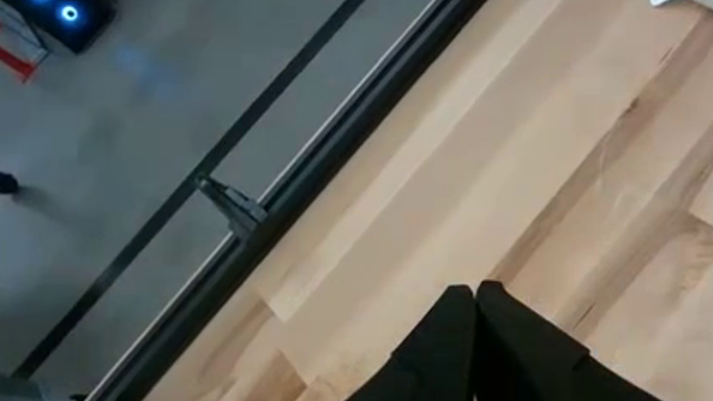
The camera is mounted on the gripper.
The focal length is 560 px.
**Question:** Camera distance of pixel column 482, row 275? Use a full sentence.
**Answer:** In this image, the depth of pixel column 482, row 275 is roughly 12.2in.

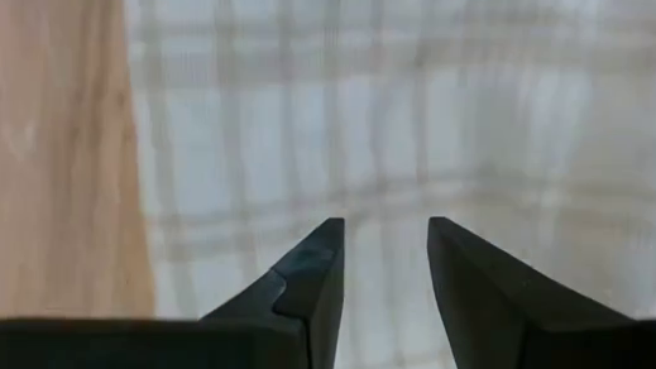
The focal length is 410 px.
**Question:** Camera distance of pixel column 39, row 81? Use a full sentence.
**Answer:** In this image, the depth of pixel column 39, row 81 is roughly 6.2in.

